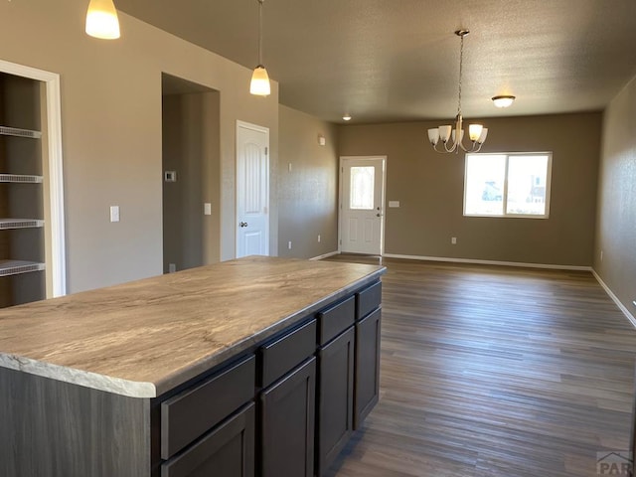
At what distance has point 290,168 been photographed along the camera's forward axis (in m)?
8.00

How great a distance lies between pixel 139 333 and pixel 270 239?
4680 millimetres

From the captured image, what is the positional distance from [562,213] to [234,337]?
8.43 meters

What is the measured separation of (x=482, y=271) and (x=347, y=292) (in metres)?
6.52

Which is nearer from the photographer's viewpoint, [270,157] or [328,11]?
[328,11]

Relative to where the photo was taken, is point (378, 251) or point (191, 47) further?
point (378, 251)

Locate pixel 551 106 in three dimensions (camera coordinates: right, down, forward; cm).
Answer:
(370, -209, 745)

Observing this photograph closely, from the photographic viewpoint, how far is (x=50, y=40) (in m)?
3.16

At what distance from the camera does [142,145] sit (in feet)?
13.1

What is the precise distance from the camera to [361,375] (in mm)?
2387

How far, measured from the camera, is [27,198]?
11.0 ft

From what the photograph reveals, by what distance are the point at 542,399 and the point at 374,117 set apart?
6685 millimetres

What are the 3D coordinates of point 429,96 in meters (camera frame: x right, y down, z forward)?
(1.61, -2.04, 6.77)

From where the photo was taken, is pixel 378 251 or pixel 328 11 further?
pixel 378 251

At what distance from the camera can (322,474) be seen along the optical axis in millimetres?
2057

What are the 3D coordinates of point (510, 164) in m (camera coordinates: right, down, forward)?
(3.60, -1.39, 8.78)

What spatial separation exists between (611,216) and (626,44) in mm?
2948

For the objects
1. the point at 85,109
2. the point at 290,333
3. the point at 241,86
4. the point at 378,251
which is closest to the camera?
the point at 290,333

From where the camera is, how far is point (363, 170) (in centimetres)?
996

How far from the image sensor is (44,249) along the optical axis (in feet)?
10.7

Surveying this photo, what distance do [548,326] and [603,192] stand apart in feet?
12.2

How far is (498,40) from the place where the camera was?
4.20 meters

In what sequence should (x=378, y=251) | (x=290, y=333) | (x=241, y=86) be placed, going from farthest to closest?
1. (x=378, y=251)
2. (x=241, y=86)
3. (x=290, y=333)
